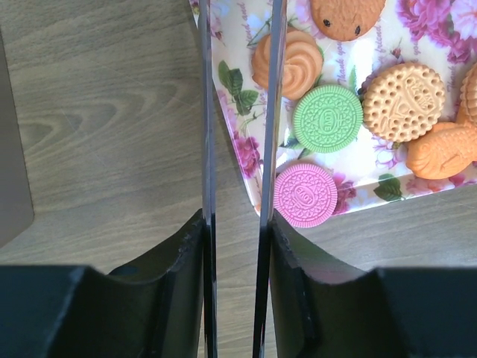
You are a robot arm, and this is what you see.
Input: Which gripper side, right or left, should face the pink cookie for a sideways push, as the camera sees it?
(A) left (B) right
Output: B
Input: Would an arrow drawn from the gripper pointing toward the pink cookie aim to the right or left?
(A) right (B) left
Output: A
